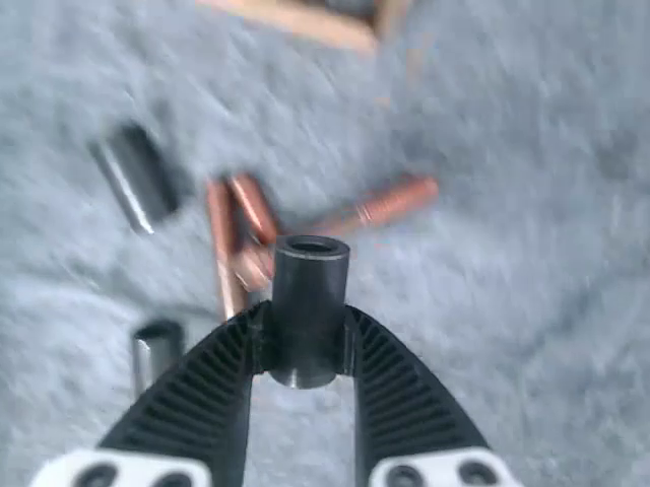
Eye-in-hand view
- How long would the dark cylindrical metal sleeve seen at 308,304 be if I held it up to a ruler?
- Approximately 1.5 inches.
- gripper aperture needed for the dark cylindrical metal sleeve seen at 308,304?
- I'd estimate 0.7 inches.
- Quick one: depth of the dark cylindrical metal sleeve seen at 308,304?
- 4.4 inches or so.
